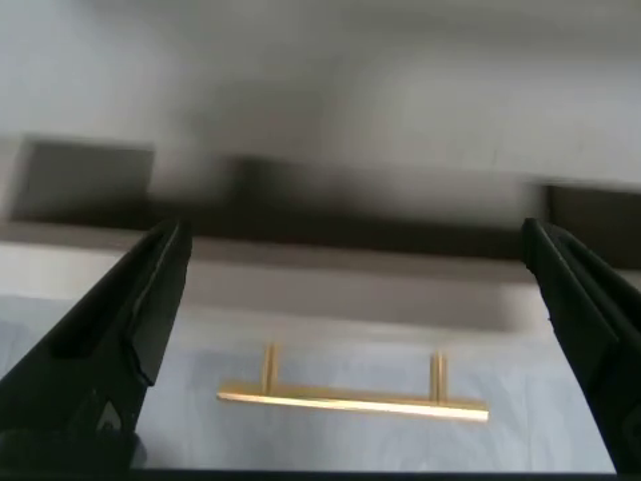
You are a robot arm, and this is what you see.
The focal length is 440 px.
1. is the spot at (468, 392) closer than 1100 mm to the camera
yes
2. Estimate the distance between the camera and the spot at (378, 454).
619 mm
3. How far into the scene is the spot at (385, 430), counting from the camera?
629 mm
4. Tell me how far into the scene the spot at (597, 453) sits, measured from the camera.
632 mm
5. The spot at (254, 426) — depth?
626 mm
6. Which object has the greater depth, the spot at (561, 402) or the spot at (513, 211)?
the spot at (561, 402)
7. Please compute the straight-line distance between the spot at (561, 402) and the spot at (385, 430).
274 mm
